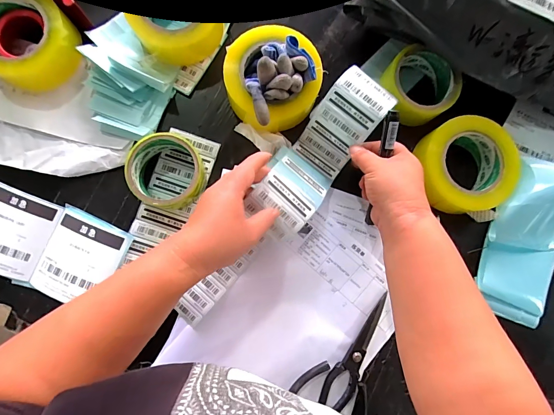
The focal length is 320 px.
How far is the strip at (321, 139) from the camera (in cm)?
40.5
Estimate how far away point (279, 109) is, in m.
0.40
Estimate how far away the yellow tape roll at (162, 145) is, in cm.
40.8
